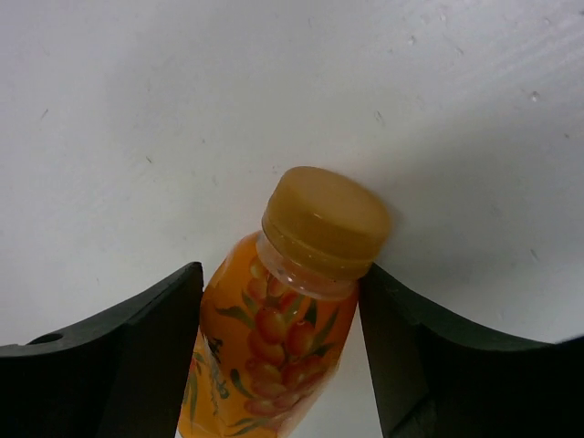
Input: The tan-orange cap at (325,223) — how wide is it in reality in cm? Number only.
Output: 4.3
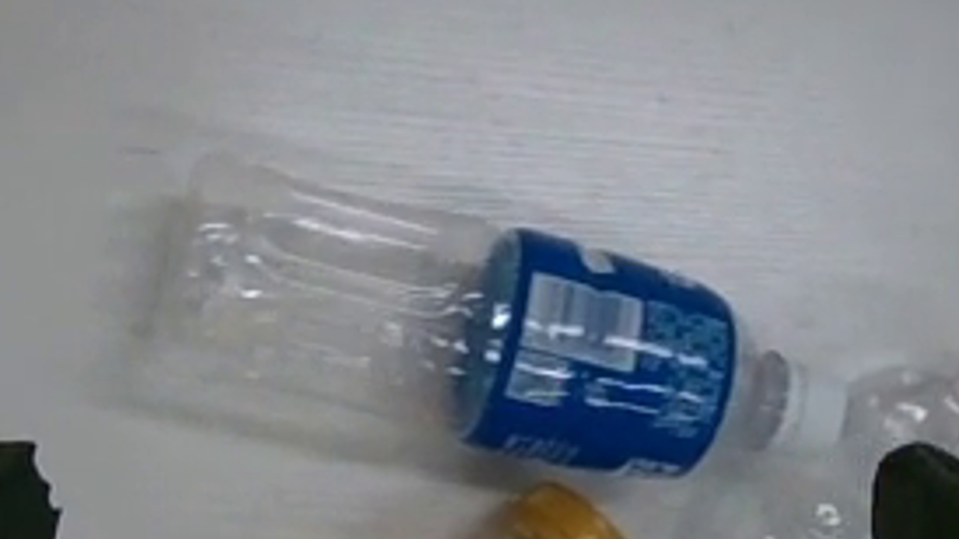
Input: The blue-labelled bottle at (285,327) — how wide is it in reality in cm? Number only.
Output: 6.5
